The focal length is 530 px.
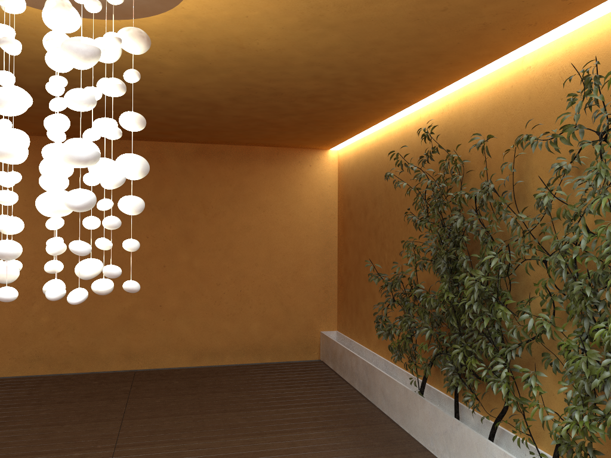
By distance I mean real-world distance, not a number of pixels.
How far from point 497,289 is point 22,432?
166 inches

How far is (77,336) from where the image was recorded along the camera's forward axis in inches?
266

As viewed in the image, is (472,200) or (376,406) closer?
(472,200)

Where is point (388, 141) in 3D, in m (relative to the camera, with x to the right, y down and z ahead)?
(0.91, -0.97, 5.85)

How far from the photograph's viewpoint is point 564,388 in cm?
275

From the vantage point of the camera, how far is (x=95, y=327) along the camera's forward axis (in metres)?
6.80

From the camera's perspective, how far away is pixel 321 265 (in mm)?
7541

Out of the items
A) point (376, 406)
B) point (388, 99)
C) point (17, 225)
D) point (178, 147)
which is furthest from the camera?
point (178, 147)

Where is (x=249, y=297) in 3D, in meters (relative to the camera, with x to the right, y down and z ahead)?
(-0.78, 0.94, 7.29)

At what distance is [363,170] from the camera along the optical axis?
661 centimetres

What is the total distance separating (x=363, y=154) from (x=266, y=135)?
123cm

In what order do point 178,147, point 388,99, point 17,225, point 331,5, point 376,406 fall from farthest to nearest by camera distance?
point 178,147 → point 376,406 → point 388,99 → point 331,5 → point 17,225

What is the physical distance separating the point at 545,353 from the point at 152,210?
5.24 meters

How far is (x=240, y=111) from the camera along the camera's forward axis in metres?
5.28

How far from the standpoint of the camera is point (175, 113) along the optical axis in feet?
17.6

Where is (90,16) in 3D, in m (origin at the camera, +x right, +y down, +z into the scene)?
(-1.14, -1.13, 2.82)

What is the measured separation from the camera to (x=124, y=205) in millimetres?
2421

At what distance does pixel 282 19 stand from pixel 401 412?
11.7 feet

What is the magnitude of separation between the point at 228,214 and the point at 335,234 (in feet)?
5.11

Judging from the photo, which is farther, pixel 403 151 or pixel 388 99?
pixel 403 151

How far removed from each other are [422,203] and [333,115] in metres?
1.45

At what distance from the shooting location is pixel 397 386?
4967mm

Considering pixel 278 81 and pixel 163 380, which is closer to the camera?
pixel 278 81
